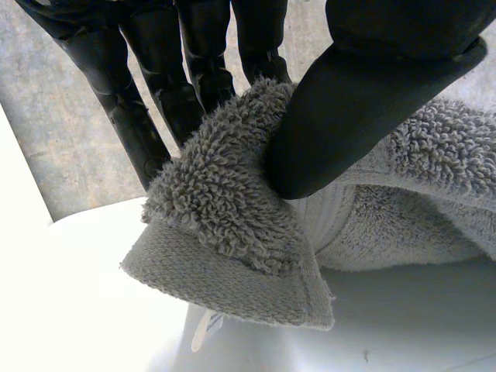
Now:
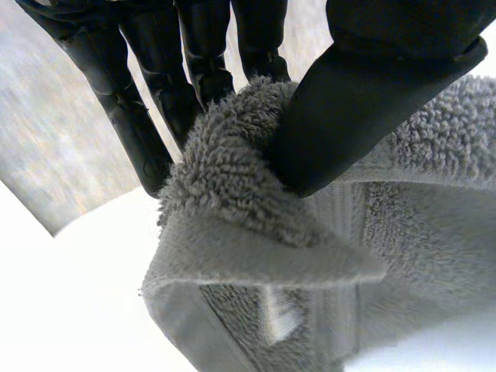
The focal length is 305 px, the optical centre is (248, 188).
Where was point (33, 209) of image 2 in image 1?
[42, 187]
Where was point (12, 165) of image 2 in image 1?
[36, 137]
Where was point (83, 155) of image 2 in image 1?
[108, 143]
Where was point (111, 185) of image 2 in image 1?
[127, 181]
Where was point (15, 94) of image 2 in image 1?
[61, 67]
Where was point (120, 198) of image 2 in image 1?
[133, 197]
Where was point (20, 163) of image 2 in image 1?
[44, 136]
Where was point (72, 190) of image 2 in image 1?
[86, 177]
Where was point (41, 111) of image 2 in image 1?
[80, 89]
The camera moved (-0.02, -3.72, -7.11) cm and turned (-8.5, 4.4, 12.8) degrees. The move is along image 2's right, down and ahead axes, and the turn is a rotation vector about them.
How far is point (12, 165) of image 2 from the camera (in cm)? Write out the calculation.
In image 1: (36, 137)
Lens distortion: small
With the camera's turn undone = (36, 137) rotated by (8.5, -4.4, -12.8) degrees = (-19, 141)
Disparity in x = -19 - 12 = -31 px
Pixels from centre = -19 - 248 = -267 px
Depth = (focal length · move right - pixels from centre · move ahead) / disparity = (305 · (-0.02) - (-267) · (-7.11)) / (-31) = (-6.1 - 1898.37) / (-31) = -1904.47 / (-31) = 61.4 cm
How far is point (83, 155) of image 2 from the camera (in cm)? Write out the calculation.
In image 1: (108, 143)
Lens distortion: small
With the camera's turn undone = (108, 143) rotated by (8.5, -4.4, -12.8) degrees = (62, 131)
Disparity in y = 131 - 155 = -24 px
Pixels from centre = 131 - 188 = -57 px
Depth = (focal length · move down - pixels from centre · move ahead) / disparity = (305 · (-3.72) - (-57) · (-7.11)) / (-24) = (-1134.6 - 405.27) / (-24) = -1539.87 / (-24) = 64.2 cm
